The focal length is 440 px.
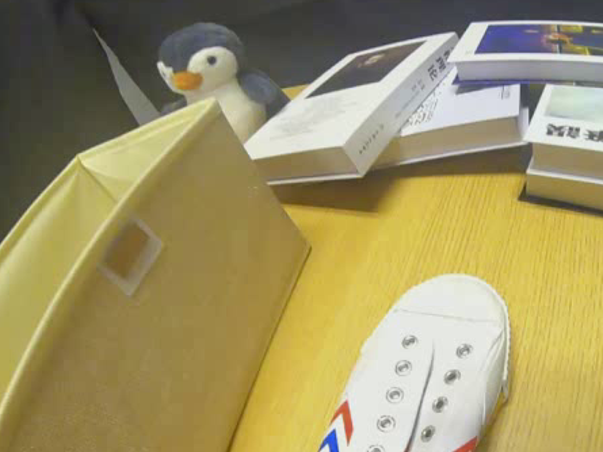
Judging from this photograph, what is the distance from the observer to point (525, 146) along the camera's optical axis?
37.8 cm

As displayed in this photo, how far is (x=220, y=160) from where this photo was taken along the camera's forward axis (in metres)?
0.295

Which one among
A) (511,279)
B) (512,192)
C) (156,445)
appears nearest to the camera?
(156,445)

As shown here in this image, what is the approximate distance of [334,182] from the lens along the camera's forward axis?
0.463 meters

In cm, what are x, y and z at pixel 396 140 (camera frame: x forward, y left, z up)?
(39.0, -8.0, 9.1)

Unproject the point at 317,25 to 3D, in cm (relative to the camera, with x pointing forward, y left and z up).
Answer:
(71.6, -0.2, 41.1)

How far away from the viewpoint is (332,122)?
0.398 meters

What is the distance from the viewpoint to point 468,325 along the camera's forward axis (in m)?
0.220

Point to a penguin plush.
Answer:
(210, 73)

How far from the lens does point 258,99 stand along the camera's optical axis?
507 millimetres

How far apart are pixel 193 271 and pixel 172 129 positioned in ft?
0.429

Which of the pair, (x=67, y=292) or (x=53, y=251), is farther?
(x=53, y=251)

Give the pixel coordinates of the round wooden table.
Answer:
(590, 276)

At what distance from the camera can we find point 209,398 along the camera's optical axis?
0.895 ft

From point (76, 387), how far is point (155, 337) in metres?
0.061

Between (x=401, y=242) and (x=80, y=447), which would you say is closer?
(x=80, y=447)

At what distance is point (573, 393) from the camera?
8.00 inches

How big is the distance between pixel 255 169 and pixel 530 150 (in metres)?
0.245

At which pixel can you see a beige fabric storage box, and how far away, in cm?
[136, 324], 22.9 cm

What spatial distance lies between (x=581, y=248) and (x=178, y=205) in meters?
0.274
